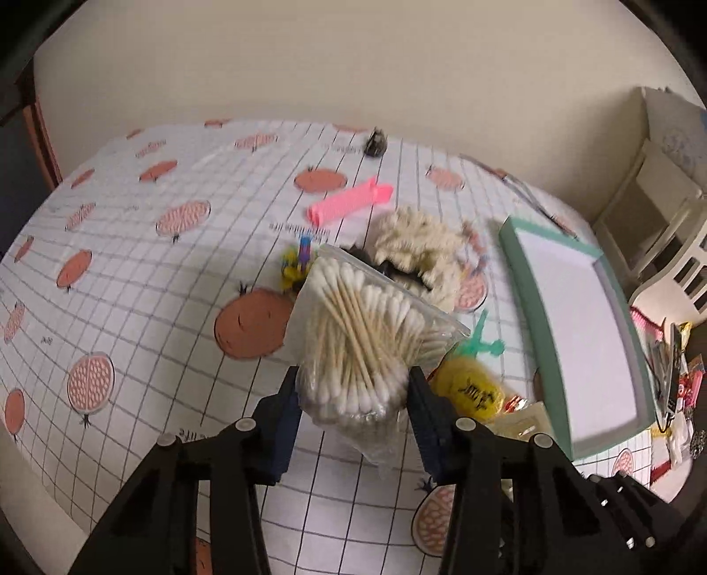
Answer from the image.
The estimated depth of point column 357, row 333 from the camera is 11 centimeters.
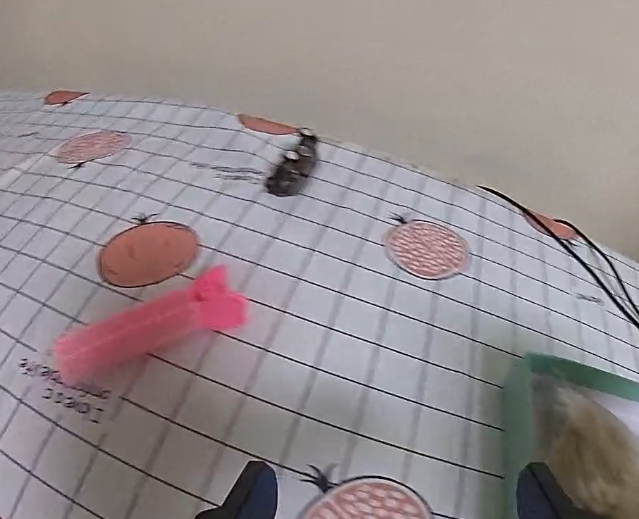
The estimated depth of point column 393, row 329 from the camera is 25 centimeters.
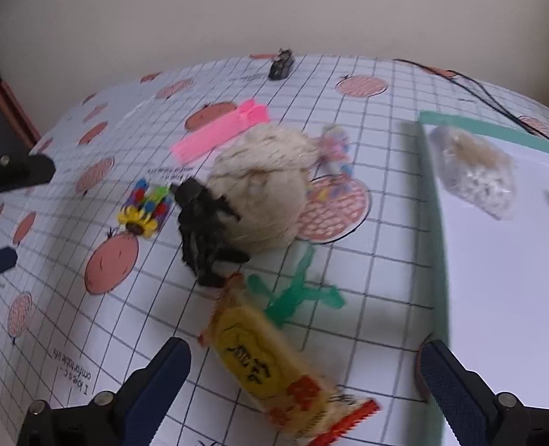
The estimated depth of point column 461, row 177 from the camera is 18 centimeters.
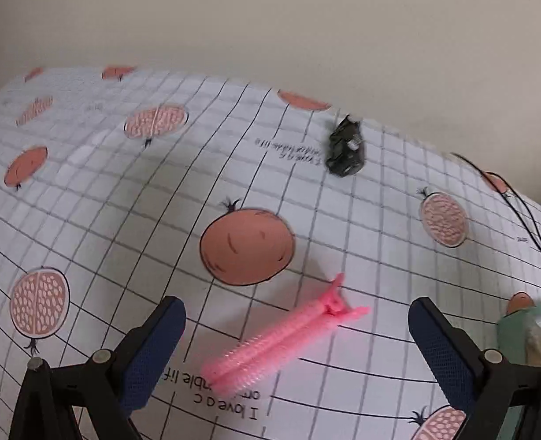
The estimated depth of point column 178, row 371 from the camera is 14 centimeters.
